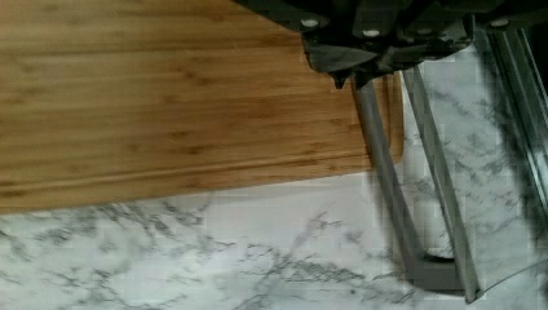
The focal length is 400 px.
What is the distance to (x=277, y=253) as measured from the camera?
1.224 feet

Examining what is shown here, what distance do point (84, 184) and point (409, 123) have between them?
326mm

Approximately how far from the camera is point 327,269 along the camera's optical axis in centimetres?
38.1

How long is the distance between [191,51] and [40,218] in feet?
0.644

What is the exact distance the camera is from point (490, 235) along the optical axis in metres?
0.430

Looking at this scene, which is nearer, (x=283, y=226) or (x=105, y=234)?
(x=105, y=234)

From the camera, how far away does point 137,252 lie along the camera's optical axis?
1.130 ft

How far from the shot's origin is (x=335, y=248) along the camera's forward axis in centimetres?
38.7

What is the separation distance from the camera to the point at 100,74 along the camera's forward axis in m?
0.356

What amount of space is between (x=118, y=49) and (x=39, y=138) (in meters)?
0.103

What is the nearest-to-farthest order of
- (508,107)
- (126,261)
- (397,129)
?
1. (126,261)
2. (397,129)
3. (508,107)

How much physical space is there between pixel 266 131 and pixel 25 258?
0.228m

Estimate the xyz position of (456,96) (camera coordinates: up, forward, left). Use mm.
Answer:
(63, 461, -204)

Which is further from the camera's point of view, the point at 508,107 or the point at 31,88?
the point at 508,107

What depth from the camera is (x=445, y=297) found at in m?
0.402

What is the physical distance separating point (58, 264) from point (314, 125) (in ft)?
0.830

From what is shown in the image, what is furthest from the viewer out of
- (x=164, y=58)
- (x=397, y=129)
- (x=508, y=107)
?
(x=508, y=107)

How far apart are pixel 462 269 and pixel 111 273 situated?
28.8 cm

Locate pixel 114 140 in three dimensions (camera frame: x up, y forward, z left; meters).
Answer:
(0.009, 0.346, 0.143)

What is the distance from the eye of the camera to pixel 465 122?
0.455m

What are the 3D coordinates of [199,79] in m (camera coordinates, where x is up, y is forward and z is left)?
(0.067, 0.375, 0.076)

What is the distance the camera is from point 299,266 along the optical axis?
1.231 ft
